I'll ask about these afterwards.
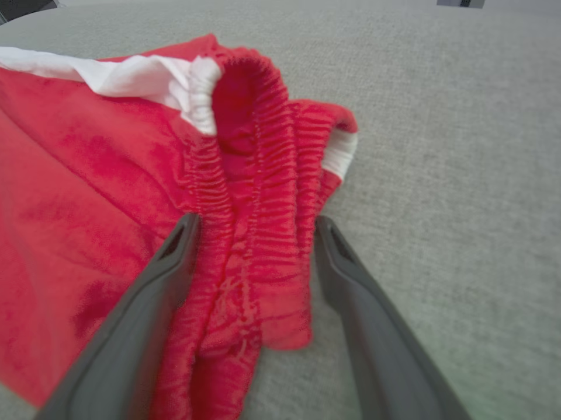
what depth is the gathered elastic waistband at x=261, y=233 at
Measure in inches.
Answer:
3.5 inches
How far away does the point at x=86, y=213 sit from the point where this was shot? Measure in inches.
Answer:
4.0 inches
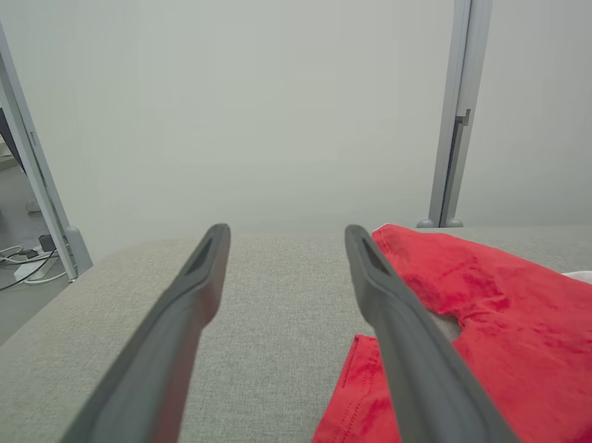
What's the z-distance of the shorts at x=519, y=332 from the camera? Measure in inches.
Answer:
8.7 inches
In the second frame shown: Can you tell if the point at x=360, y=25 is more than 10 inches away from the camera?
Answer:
yes
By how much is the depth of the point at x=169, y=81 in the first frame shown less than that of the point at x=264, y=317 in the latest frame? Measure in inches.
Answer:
6.9 inches
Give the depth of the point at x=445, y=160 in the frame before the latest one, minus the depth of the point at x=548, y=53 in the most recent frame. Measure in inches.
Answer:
-18.1 inches
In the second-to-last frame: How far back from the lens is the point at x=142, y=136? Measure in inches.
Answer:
4.6 inches
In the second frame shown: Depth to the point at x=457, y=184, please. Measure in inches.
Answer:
28.0 inches
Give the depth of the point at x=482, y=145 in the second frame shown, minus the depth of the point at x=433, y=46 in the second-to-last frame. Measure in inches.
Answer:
19.7 inches
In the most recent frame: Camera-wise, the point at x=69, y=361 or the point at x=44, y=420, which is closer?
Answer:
the point at x=44, y=420
